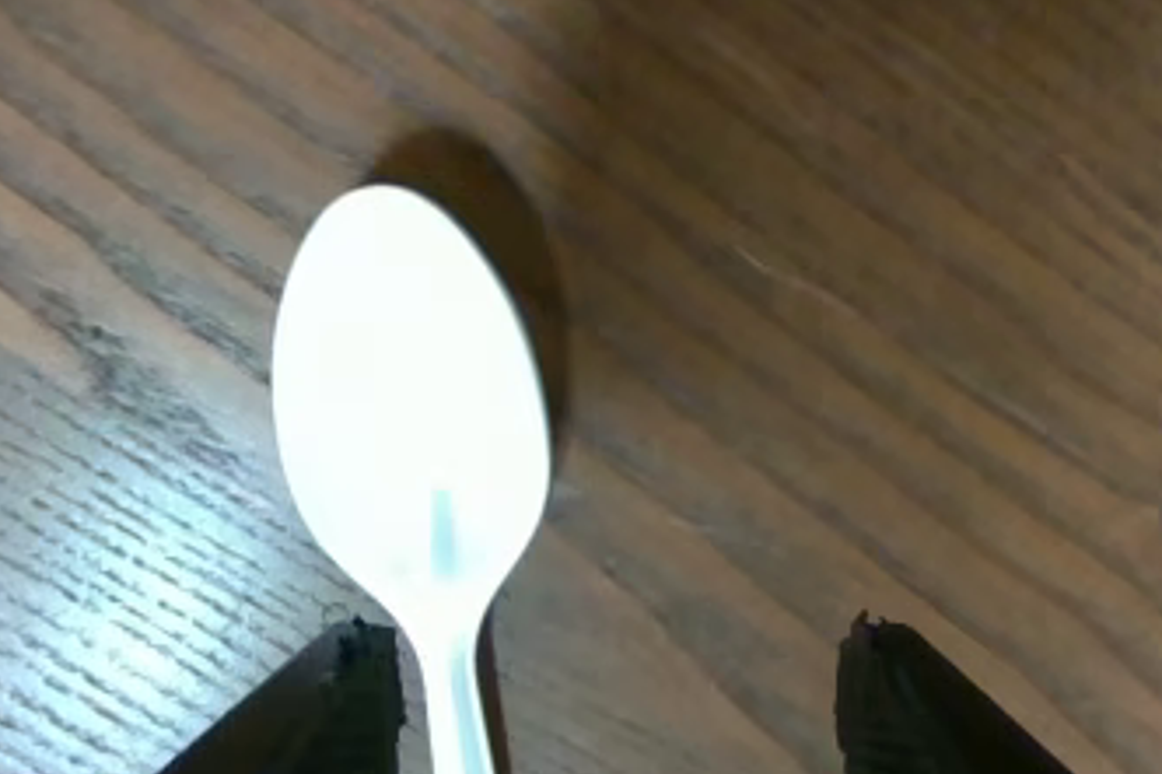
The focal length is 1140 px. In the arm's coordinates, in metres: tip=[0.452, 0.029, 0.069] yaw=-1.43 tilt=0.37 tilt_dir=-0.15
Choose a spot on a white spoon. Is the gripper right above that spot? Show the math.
White spoon: pixel (407, 387)
Where the gripper would land: (545, 465)
Gap right in the picture ≈ -0.020 m
Gap up in the picture ≈ 0.011 m
Picture right, in the arm's axes = (cos(yaw), sin(yaw)) = (cos(-1.43), sin(-1.43)) = (0.140, -0.990)
Picture up, in the arm's axes = (-sin(yaw), cos(yaw)) = (0.990, 0.140)
Move = gap right * picture right + gap up * picture up = -0.020 * (0.140, -0.990) + 0.011 * (0.990, 0.140) = (0.008, 0.021) m
Goal = tip + move = (0.452, 0.029) + (0.008, 0.021) = (0.460, 0.050) m
Distance to move = sqrt(0.008^2 + 0.021^2) = 0.022 m
Lined up (within 0.02 m)? 0.022 >= 0.02, so no
